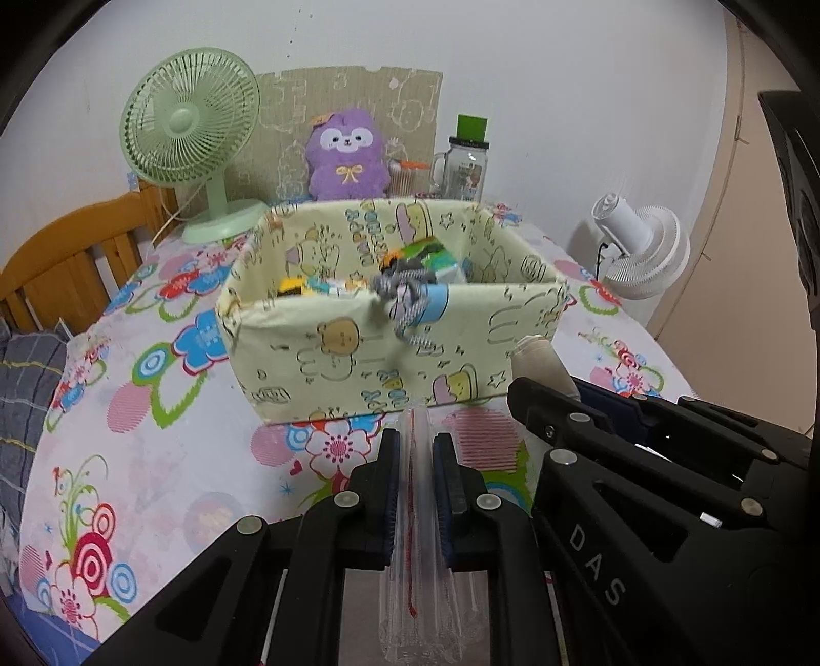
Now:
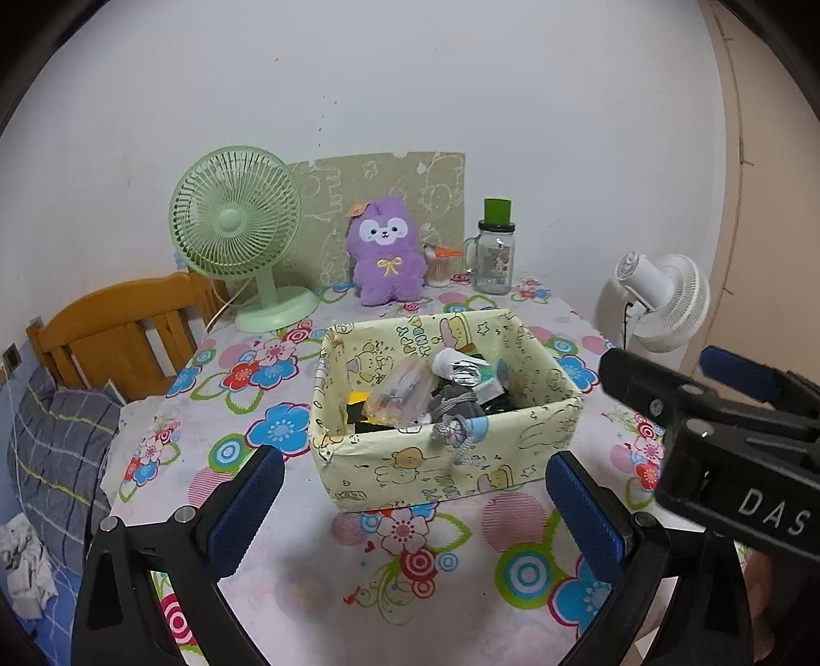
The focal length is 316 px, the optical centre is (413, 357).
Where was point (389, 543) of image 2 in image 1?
[320, 463]
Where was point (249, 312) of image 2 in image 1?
[197, 224]
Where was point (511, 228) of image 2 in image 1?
[485, 146]
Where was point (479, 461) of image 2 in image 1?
[436, 354]
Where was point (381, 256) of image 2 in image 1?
[341, 163]
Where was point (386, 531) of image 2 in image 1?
[318, 448]
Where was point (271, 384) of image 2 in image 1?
[208, 290]
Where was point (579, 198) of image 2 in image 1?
[560, 133]
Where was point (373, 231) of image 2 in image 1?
[335, 139]
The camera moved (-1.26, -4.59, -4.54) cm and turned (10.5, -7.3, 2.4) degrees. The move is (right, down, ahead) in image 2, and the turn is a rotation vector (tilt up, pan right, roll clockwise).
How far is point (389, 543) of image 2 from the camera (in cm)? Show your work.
Same point in image 1: (320, 463)
Lens distortion: too large to triangulate
Depth ~ 21.7 cm
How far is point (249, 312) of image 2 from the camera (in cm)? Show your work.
Same point in image 1: (197, 224)
Lens distortion: too large to triangulate
Depth ~ 53.8 cm
